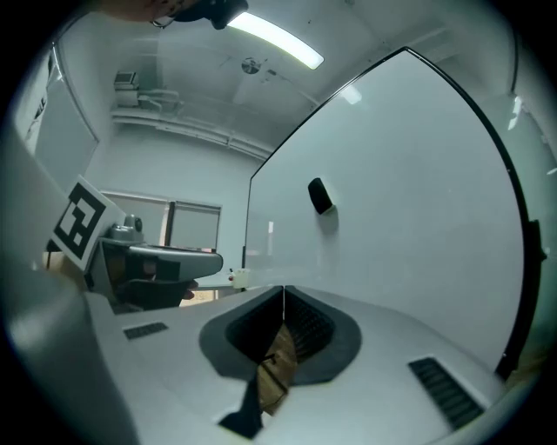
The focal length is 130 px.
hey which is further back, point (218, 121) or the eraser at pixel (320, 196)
point (218, 121)
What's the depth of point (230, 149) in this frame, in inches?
78.9
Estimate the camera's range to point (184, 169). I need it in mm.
1596
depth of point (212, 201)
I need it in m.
1.814
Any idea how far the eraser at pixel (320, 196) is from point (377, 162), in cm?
16.7
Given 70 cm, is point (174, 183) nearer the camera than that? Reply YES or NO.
NO
